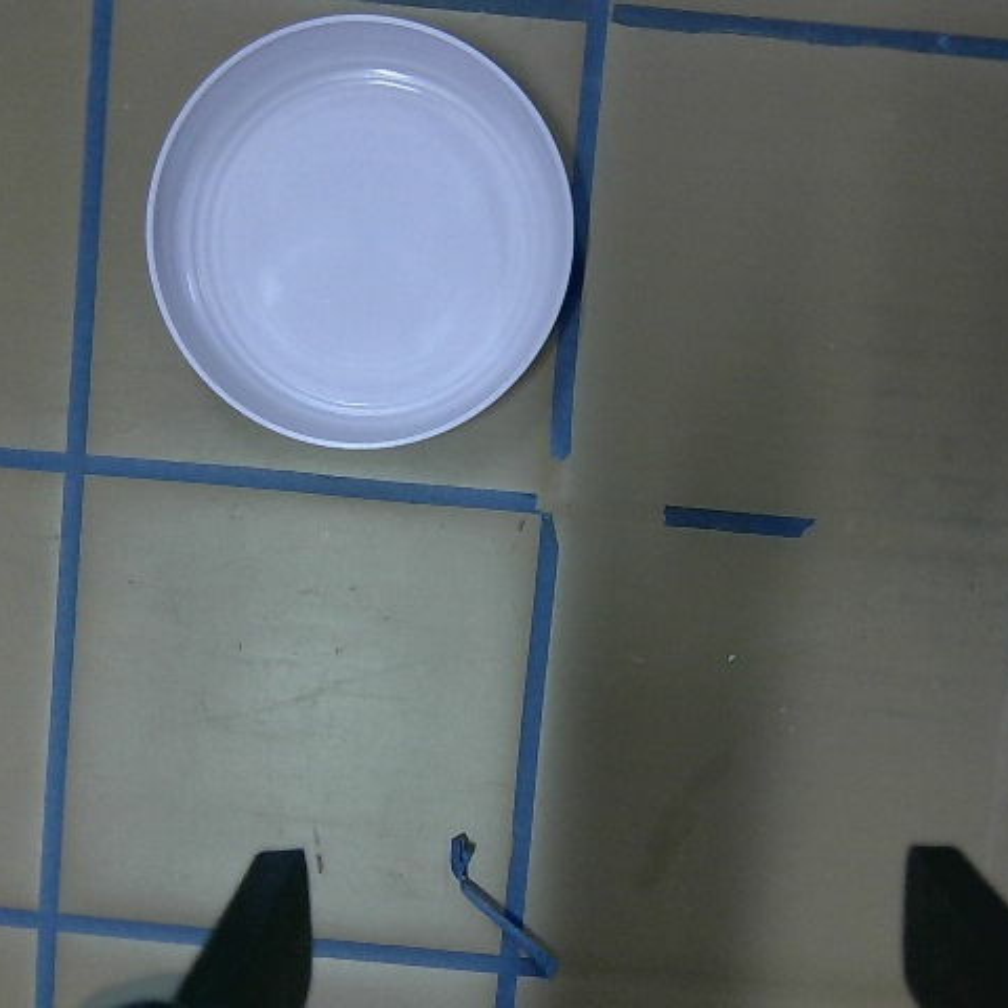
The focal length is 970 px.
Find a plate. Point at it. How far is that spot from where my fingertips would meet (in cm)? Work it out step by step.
Where the fingertips would meet: at (612, 856), depth: about 16.0 cm
Plate: at (360, 208), depth: about 47.3 cm
Ahead = object depth - fingertip depth = 47.3 - 16.0 = 31.3 cm
Right of the fingertips: about -10.0 cm
Down from the fingertips: about -20.2 cm
Distance = sqrt(ahead^2 + right^2 + down^2) = sqrt(31.3^2 + (-10.0)^2 + (-20.2)^2) = 38.6 cm
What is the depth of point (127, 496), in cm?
49.0
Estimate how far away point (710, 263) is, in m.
0.478
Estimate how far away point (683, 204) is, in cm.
47.6
